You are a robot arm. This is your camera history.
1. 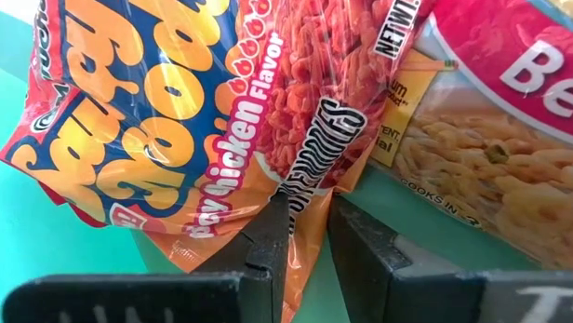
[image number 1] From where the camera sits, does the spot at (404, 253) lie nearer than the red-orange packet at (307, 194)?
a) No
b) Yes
b
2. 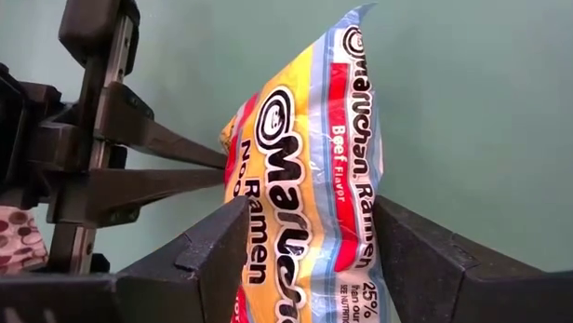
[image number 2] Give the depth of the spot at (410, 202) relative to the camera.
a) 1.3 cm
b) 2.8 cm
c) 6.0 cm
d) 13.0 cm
d
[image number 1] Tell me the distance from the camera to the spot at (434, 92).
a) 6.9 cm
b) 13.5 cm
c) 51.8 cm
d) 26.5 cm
a
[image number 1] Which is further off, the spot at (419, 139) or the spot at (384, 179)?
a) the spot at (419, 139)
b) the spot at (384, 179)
b
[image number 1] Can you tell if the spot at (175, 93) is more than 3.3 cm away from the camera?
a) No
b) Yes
b
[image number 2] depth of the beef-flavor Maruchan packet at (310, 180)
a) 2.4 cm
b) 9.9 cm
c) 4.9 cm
b
